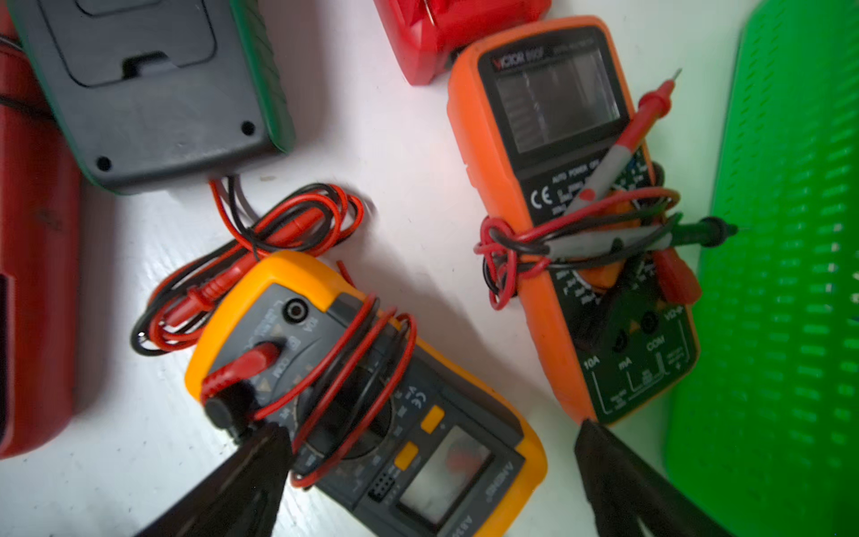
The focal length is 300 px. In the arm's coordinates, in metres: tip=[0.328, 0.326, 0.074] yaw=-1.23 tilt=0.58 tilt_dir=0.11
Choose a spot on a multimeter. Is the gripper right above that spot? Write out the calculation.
Multimeter: at (541, 110)
Where the gripper would land: (424, 410)
Gap right in the image ≈ 0.047 m
Gap up in the image ≈ 0.115 m
Image right, in the arm's axes = (cos(yaw), sin(yaw)) = (cos(-1.23), sin(-1.23)) = (0.334, -0.942)
Image up, in the arm's axes = (-sin(yaw), cos(yaw)) = (0.942, 0.334)
Move = gap right × image right + gap up × image up = 0.047 × (0.334, -0.942) + 0.115 × (0.942, 0.334) = (0.124, -0.006) m
New position = tip + move = (0.328, 0.326) + (0.124, -0.006) = (0.452, 0.320) m
Length of the move = √(0.124² + (-0.006)²) = 0.124 m
Lined up (within 0.02 m)? 0.124 ≥ 0.02, so no
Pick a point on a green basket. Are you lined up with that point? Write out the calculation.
Green basket: at (762, 450)
Where the gripper would land: (424, 410)
Gap right in the image ≈ 0.132 m
Gap up in the image ≈ -0.014 m
Image right, in the arm's axes = (cos(yaw), sin(yaw)) = (cos(-1.23), sin(-1.23)) = (0.334, -0.942)
Image up, in the arm's axes = (-sin(yaw), cos(yaw)) = (0.942, 0.334)
Move = gap right × image right + gap up × image up = 0.132 × (0.334, -0.942) + (-0.014) × (0.942, 0.334) = (0.031, -0.129) m
New position = tip + move = (0.328, 0.326) + (0.031, -0.129) = (0.359, 0.197) m
Length of the move = √(0.031² + (-0.129)²) = 0.133 m
Lined up (within 0.02 m)? 0.133 ≥ 0.02, so no
